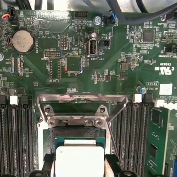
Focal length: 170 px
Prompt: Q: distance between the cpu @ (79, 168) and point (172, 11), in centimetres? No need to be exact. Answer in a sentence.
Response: The straight-line distance between the cpu @ (79, 168) and point (172, 11) is 17 cm.

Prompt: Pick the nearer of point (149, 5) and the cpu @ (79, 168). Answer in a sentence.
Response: Between point (149, 5) and the cpu @ (79, 168), the lens is nearest to the cpu @ (79, 168).

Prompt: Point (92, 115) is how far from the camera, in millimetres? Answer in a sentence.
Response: Point (92, 115) sits 176 mm from the camera.

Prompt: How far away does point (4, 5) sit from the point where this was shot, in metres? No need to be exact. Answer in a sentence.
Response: The camera is separated from point (4, 5) by 0.17 m.

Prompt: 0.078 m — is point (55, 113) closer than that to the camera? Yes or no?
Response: no

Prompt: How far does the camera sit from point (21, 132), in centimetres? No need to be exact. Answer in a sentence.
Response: Looking through the camera, point (21, 132) is about 17 cm away.

